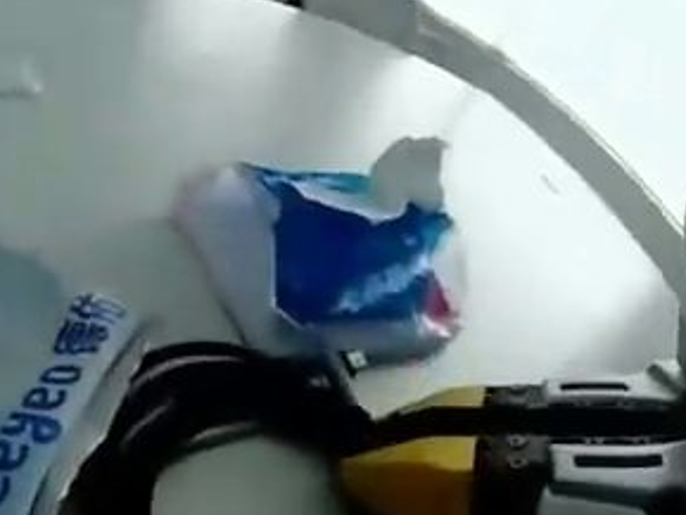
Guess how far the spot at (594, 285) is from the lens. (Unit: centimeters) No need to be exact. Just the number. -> 48
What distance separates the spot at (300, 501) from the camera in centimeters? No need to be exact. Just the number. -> 15
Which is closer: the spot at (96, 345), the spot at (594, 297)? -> spot at (96, 345)
